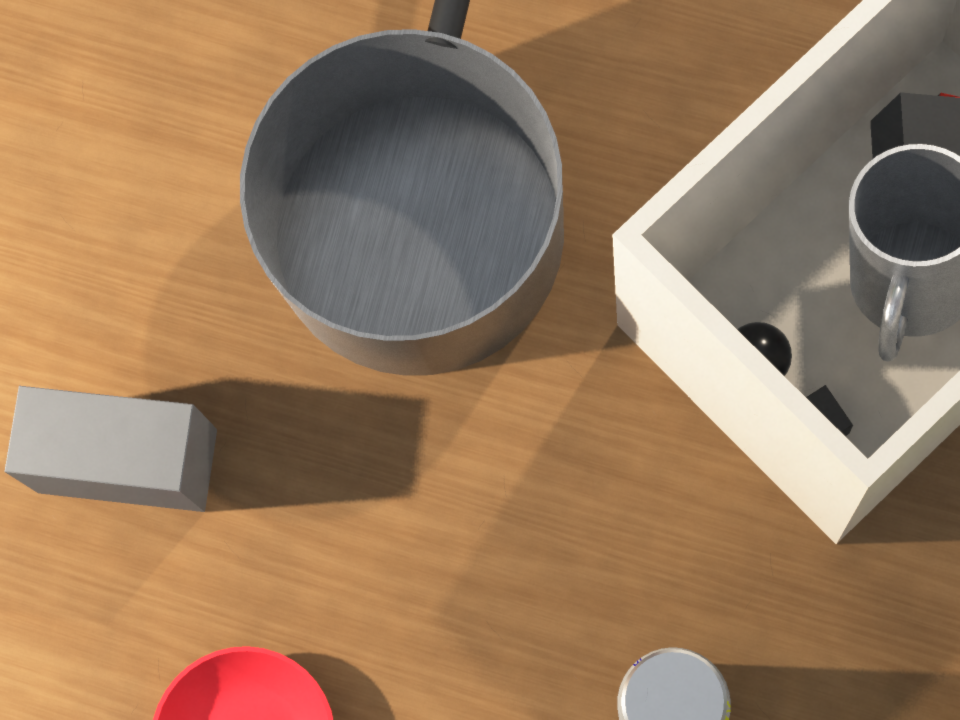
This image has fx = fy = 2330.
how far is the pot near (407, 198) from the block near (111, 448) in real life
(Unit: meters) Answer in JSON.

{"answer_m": 0.26}

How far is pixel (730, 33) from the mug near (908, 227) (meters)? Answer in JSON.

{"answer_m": 0.22}

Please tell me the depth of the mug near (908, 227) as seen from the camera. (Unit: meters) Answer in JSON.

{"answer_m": 1.42}

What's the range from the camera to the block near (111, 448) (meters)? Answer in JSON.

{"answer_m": 1.44}

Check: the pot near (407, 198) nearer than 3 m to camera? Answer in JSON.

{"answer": true}

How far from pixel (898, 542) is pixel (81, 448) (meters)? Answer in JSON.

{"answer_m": 0.52}

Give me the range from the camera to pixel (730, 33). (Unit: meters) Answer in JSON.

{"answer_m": 1.56}

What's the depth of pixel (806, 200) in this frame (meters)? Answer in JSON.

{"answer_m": 1.53}

